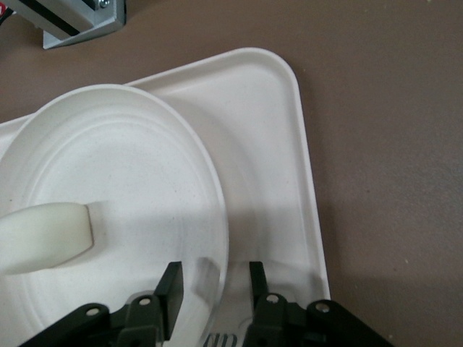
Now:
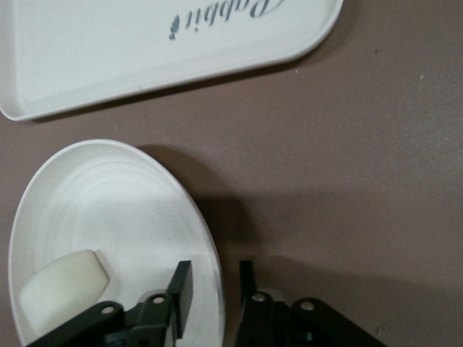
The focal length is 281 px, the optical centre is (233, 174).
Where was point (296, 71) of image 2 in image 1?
out of view
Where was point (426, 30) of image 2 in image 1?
out of view
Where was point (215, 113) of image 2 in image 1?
out of view
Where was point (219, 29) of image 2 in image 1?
out of view
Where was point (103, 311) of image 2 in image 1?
on the gripper
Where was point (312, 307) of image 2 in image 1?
on the gripper
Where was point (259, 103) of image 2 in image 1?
out of view
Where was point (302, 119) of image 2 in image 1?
out of view
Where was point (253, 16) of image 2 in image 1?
out of view
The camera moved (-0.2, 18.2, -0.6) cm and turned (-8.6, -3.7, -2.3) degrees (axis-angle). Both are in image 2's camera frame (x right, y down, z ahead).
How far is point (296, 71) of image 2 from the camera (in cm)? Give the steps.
In image 1: out of view, so can't triangulate
Depth: about 16.8 cm
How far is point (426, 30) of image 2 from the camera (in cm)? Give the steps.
In image 1: out of view, so can't triangulate
Depth: about 14.3 cm
